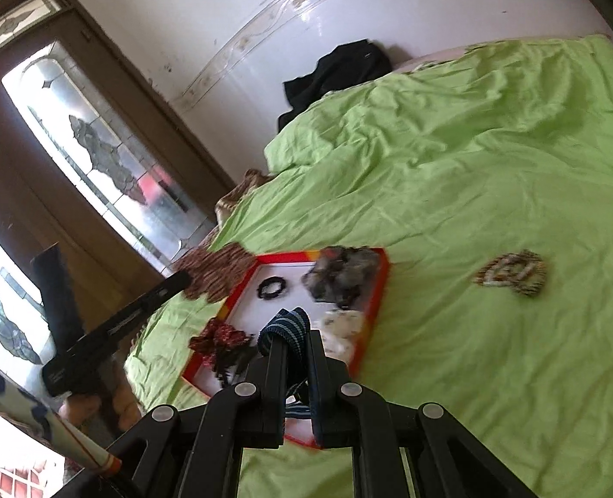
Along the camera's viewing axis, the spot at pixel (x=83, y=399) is one hundred thirty-four millimetres out.
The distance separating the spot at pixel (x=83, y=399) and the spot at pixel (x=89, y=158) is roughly one thousand one hundred twenty-one millimetres.
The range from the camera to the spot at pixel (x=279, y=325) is one hundred nine millimetres.
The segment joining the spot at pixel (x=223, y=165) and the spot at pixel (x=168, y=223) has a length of four hundred twenty-one millimetres.
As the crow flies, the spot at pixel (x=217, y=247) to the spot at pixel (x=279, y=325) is six hundred fifty-two millimetres.
